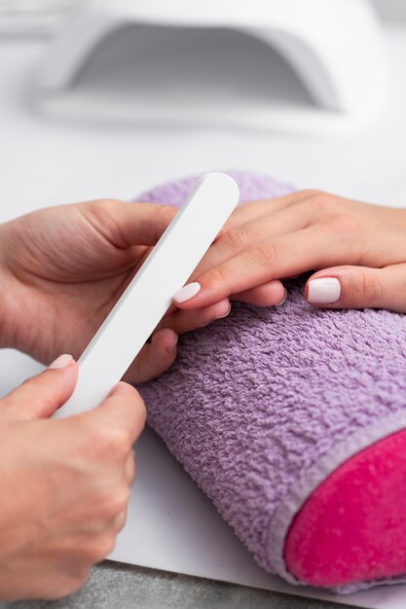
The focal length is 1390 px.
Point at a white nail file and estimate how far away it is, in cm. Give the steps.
Location: (153, 290)
Endpoints: (63, 416), (229, 177)
Span in the image = √((229 − 63)² + (416 − 177)²) = 291 px
Physical span ≈ 13.5 cm
Depth = focal length × physical span ÷ span in the image = 1390 × 13.5 ÷ 291 = 64.5 cm
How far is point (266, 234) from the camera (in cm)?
69.1
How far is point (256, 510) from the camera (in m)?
0.609
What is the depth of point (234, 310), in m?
0.689
